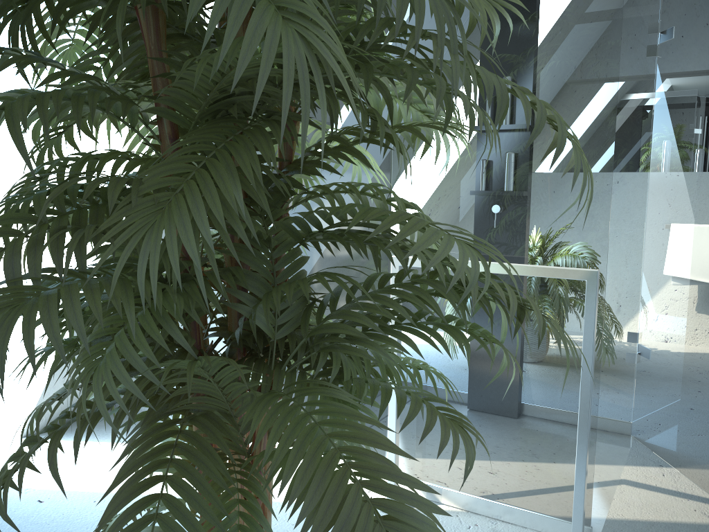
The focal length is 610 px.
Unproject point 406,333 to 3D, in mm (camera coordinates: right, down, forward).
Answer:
(181, 234, 2126)

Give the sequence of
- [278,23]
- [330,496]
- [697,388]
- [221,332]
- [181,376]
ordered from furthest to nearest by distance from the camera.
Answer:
1. [697,388]
2. [221,332]
3. [181,376]
4. [330,496]
5. [278,23]

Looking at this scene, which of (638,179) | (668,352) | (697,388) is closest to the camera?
(697,388)

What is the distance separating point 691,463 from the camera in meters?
2.31

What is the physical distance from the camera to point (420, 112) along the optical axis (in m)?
1.13

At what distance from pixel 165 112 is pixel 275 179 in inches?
6.2

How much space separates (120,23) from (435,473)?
1.82 metres

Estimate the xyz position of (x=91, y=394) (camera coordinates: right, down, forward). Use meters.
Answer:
(-0.52, 0.26, 1.22)

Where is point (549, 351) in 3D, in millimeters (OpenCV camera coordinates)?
(598, 262, 1883)

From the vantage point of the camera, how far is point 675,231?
2.41m

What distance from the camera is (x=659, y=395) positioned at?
8.26ft

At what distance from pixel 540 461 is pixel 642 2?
192cm

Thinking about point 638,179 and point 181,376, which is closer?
point 181,376

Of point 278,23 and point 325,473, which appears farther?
point 325,473

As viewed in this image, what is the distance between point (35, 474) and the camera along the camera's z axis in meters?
2.30

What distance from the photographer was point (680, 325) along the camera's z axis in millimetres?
2374

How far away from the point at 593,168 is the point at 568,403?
71 centimetres

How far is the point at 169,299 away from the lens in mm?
751

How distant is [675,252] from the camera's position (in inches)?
94.9

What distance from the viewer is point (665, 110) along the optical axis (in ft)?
8.15

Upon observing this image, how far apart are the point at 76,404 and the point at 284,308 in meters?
0.30

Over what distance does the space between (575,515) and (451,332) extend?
1.19m

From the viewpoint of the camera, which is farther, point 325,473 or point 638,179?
point 638,179
